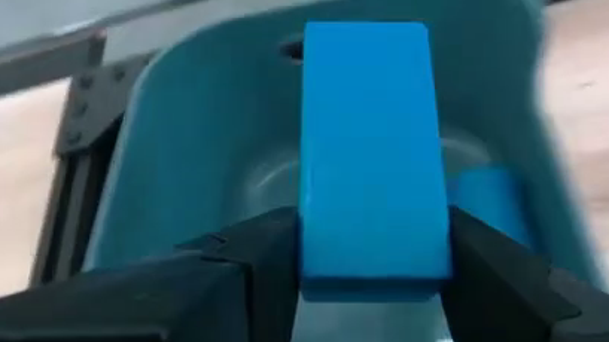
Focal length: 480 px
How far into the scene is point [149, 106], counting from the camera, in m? 0.182
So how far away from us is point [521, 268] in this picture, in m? 0.074
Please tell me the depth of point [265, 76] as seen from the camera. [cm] 20.7
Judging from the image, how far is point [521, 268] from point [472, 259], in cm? 0.9
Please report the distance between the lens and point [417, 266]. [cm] 9.2
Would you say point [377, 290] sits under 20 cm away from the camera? Yep
